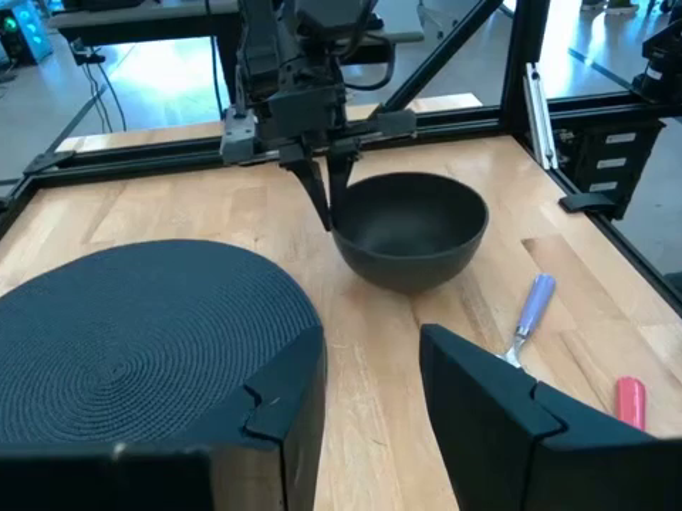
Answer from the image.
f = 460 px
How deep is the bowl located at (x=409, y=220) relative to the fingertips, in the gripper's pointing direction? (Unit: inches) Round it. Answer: roughly 15 in
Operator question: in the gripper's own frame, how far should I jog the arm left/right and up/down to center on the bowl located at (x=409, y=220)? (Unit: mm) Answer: right: 76 mm / down: 70 mm
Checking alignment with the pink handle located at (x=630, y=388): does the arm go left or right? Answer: right
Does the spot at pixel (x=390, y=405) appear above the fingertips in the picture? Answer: no
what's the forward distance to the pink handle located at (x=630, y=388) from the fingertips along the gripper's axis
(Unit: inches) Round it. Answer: roughly 8 in
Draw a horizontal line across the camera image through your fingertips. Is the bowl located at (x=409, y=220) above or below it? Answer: above
